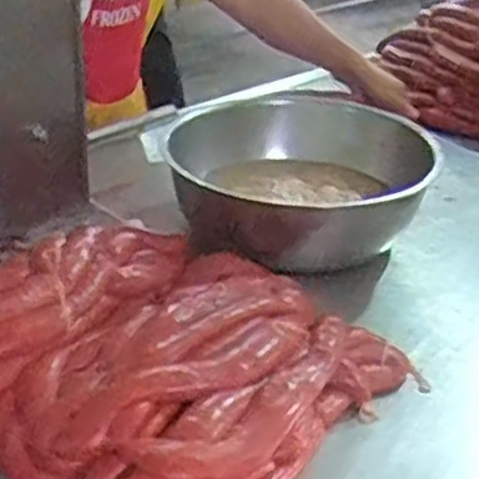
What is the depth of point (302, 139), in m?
1.01
